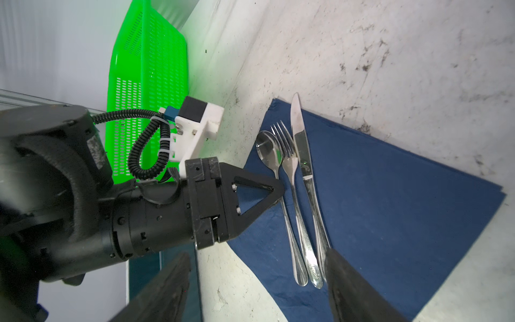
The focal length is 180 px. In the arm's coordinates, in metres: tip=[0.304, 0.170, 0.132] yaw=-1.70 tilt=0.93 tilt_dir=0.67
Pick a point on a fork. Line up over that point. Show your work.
Fork: at (290, 161)
Where the gripper would land: (333, 222)
Offset right in the picture ≈ -0.044 m
Offset up in the picture ≈ 0.059 m
Picture right, in the arm's axes = (cos(yaw), sin(yaw)) = (cos(-1.70), sin(-1.70)) = (-0.129, -0.992)
Picture up, in the arm's axes = (-sin(yaw), cos(yaw)) = (0.992, -0.129)
Move = offset right * picture right + offset up * picture up = -0.044 * (-0.129, -0.992) + 0.059 * (0.992, -0.129) = (0.064, 0.036) m
Target = tip + move = (0.304, 0.170) + (0.064, 0.036) = (0.368, 0.206) m
Length of the move = sqrt(0.064^2 + 0.036^2) = 0.073 m
Lined up already (within 0.02 m)? 0.073 >= 0.02, so no
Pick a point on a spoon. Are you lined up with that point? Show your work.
Spoon: at (267, 144)
Where the gripper would land: (333, 222)
Offset right in the picture ≈ -0.072 m
Offset up in the picture ≈ 0.079 m
Picture right, in the arm's axes = (cos(yaw), sin(yaw)) = (cos(-1.70), sin(-1.70)) = (-0.129, -0.992)
Picture up, in the arm's axes = (-sin(yaw), cos(yaw)) = (0.992, -0.129)
Move = offset right * picture right + offset up * picture up = -0.072 * (-0.129, -0.992) + 0.079 * (0.992, -0.129) = (0.088, 0.061) m
Target = tip + move = (0.304, 0.170) + (0.088, 0.061) = (0.392, 0.231) m
Length of the move = sqrt(0.088^2 + 0.061^2) = 0.107 m
Lined up (within 0.02 m)? 0.107 >= 0.02, so no
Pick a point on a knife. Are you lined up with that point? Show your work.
Knife: at (295, 114)
Where the gripper would land: (333, 222)
Offset right in the picture ≈ -0.035 m
Offset up in the picture ≈ 0.109 m
Picture right, in the arm's axes = (cos(yaw), sin(yaw)) = (cos(-1.70), sin(-1.70)) = (-0.129, -0.992)
Picture up, in the arm's axes = (-sin(yaw), cos(yaw)) = (0.992, -0.129)
Move = offset right * picture right + offset up * picture up = -0.035 * (-0.129, -0.992) + 0.109 * (0.992, -0.129) = (0.113, 0.021) m
Target = tip + move = (0.304, 0.170) + (0.113, 0.021) = (0.417, 0.191) m
Length of the move = sqrt(0.113^2 + 0.021^2) = 0.115 m
Lined up (within 0.02 m)? 0.115 >= 0.02, so no
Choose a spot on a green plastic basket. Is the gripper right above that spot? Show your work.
Green plastic basket: at (149, 64)
Where the gripper would land: (333, 222)
Offset right in the picture ≈ -0.246 m
Offset up in the picture ≈ 0.217 m
Picture right, in the arm's axes = (cos(yaw), sin(yaw)) = (cos(-1.70), sin(-1.70)) = (-0.129, -0.992)
Picture up, in the arm's axes = (-sin(yaw), cos(yaw)) = (0.992, -0.129)
Move = offset right * picture right + offset up * picture up = -0.246 * (-0.129, -0.992) + 0.217 * (0.992, -0.129) = (0.247, 0.216) m
Target = tip + move = (0.304, 0.170) + (0.247, 0.216) = (0.551, 0.386) m
Length of the move = sqrt(0.247^2 + 0.216^2) = 0.328 m
Lined up (within 0.02 m)? 0.328 >= 0.02, so no
